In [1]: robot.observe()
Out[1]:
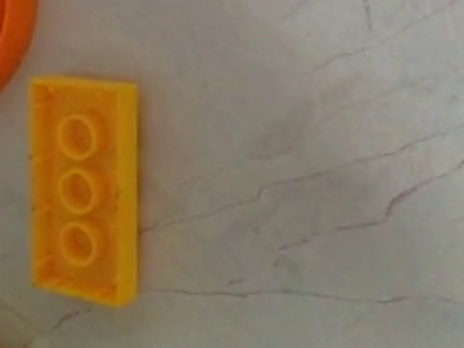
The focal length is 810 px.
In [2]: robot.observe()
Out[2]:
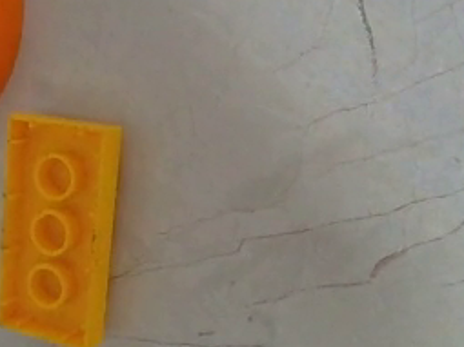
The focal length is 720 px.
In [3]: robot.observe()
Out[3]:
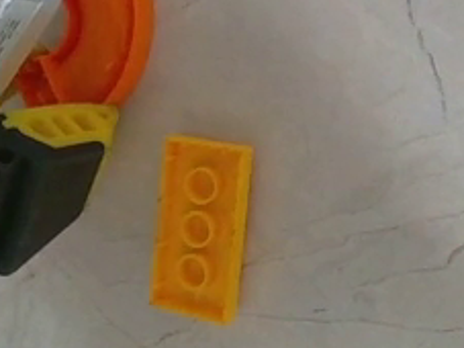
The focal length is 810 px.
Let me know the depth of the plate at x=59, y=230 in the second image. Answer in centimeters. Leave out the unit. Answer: 20.5
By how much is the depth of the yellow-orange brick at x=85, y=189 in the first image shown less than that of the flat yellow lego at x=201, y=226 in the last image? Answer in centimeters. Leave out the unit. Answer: 5.6
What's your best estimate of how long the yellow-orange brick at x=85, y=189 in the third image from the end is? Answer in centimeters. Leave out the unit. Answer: 6.6
